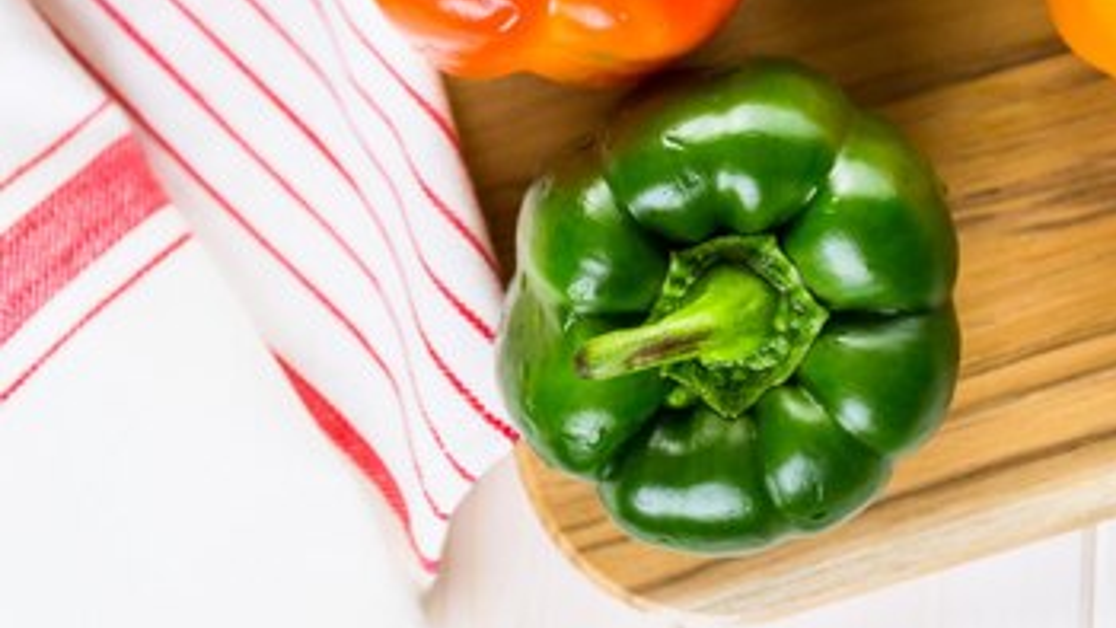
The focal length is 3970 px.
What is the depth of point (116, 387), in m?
0.85
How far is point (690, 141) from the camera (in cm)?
78.7
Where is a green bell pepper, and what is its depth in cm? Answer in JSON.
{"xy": [731, 310], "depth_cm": 76.7}
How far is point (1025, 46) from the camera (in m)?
0.85
